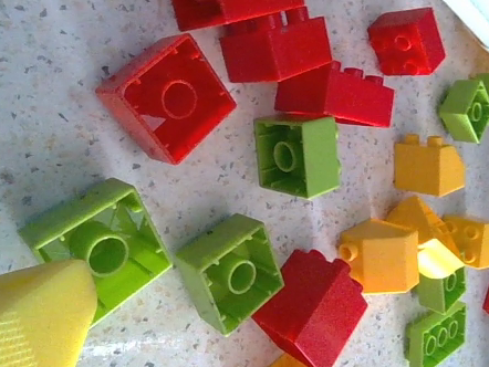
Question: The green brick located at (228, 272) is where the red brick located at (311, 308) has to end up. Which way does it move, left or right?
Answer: Left.

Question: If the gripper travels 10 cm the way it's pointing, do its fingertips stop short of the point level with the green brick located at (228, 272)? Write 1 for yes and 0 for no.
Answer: 0

